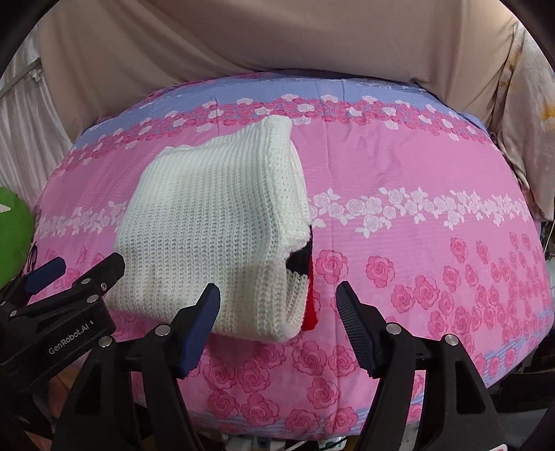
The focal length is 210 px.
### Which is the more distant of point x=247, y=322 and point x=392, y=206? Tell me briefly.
Point x=392, y=206 is the more distant one.

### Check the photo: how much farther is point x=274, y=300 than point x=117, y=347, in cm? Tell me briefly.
Depth difference is 9.3 centimeters.

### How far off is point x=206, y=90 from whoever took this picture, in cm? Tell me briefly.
Depth: 48.8 centimeters.

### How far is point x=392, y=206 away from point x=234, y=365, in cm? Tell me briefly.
27.1 centimeters or so.

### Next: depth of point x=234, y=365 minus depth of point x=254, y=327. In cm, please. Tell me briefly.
3.1 centimeters, approximately.

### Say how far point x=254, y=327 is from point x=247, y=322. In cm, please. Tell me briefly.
Somewhere around 0.9 centimeters.

